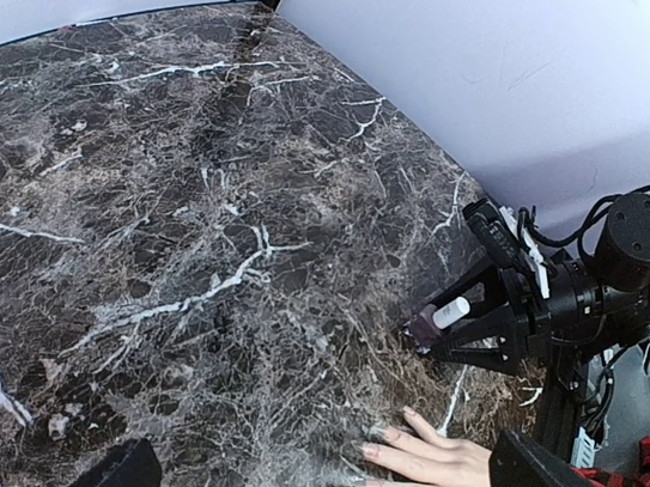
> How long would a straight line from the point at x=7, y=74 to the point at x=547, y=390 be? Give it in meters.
0.690
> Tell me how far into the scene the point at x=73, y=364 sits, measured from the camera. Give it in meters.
0.217
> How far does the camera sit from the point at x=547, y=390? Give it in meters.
0.420
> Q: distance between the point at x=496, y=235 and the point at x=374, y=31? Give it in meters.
0.525
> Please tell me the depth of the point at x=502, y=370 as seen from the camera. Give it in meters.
0.320
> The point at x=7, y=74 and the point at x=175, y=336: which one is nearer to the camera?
point at x=175, y=336
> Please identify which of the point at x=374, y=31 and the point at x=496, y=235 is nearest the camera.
point at x=496, y=235
